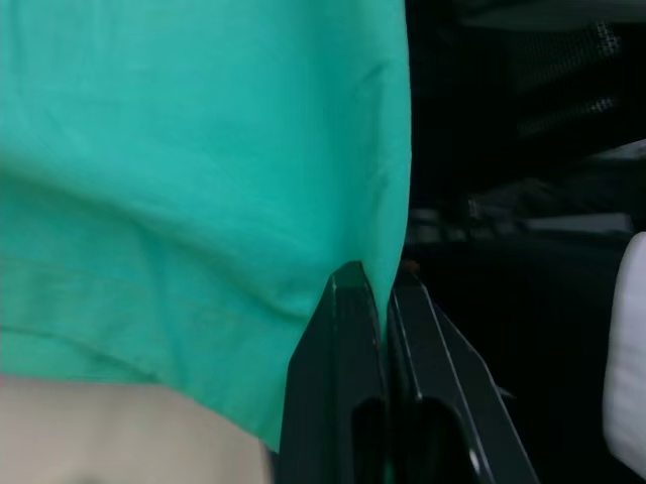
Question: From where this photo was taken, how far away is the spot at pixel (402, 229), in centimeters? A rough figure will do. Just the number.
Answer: 8

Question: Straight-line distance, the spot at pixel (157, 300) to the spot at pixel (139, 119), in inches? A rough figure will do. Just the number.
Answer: 2

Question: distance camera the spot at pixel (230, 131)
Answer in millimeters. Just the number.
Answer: 109

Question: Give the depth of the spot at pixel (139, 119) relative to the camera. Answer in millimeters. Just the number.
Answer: 114

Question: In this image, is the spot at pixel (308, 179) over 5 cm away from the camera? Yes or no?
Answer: Yes.

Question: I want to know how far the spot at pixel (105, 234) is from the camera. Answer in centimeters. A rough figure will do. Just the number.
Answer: 11

